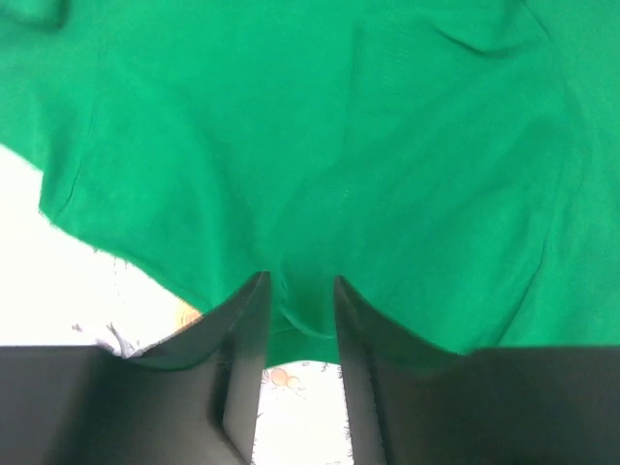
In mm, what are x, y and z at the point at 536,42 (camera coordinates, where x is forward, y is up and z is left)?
(174, 90, -108)

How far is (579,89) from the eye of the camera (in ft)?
0.571

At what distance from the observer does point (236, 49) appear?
201mm

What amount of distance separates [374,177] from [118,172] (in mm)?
152

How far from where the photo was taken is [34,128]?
233 millimetres

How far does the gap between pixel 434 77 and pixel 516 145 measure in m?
0.053

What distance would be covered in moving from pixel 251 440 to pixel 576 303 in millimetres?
182

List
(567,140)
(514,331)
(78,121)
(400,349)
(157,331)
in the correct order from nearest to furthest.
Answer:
(400,349), (567,140), (514,331), (78,121), (157,331)

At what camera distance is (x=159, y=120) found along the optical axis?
0.219 m

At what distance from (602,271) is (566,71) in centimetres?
10.0

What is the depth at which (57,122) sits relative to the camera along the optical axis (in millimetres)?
229

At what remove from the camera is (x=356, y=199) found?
0.683 feet

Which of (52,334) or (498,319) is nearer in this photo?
(498,319)

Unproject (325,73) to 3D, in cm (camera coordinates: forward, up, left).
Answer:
(19.3, 8.3, -1.2)

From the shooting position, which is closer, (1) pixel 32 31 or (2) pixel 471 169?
(2) pixel 471 169

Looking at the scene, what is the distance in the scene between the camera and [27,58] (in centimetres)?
22.6

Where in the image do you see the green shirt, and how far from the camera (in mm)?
(320,145), 204 mm

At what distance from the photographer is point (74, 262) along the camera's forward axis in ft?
0.858
